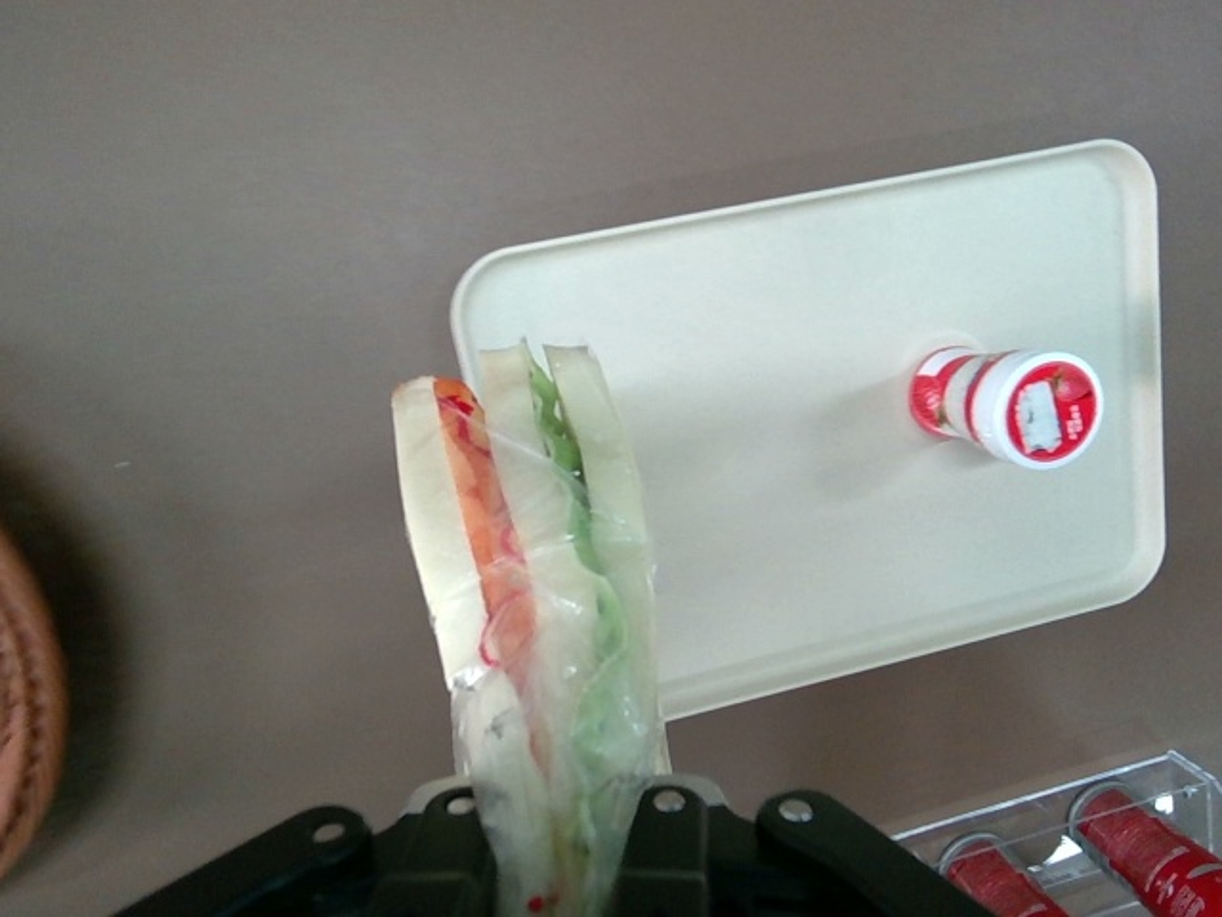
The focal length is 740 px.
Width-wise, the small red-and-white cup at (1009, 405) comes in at 5 cm.
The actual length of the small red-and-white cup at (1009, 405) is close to 9 cm.
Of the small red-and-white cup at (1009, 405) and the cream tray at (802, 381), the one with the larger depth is the cream tray.
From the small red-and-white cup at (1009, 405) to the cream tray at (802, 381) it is 10 cm.
